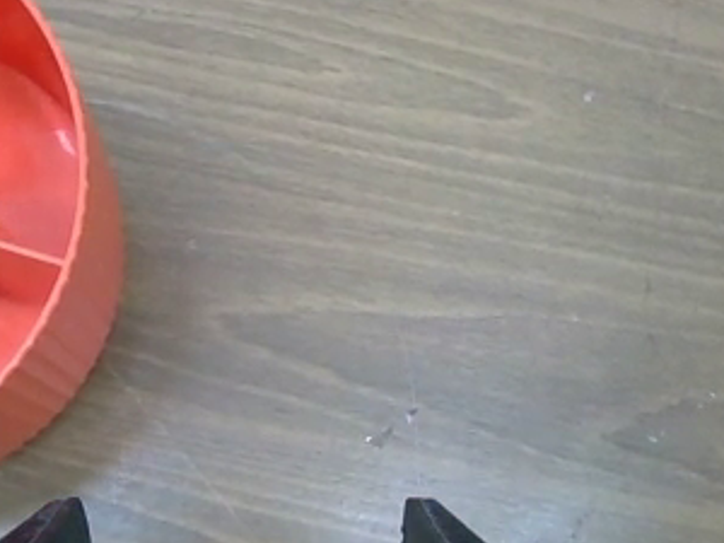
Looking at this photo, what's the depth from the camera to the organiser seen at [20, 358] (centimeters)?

Maybe 20.9 cm.

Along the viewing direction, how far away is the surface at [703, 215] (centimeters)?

Somewhere near 34.2 cm.

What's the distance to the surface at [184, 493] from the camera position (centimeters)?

The surface at [184, 493] sits about 29.9 cm away.

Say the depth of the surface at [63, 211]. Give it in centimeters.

About 29.8 cm.

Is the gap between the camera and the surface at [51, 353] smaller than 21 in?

yes

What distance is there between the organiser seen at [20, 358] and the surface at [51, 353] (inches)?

~0.7 in

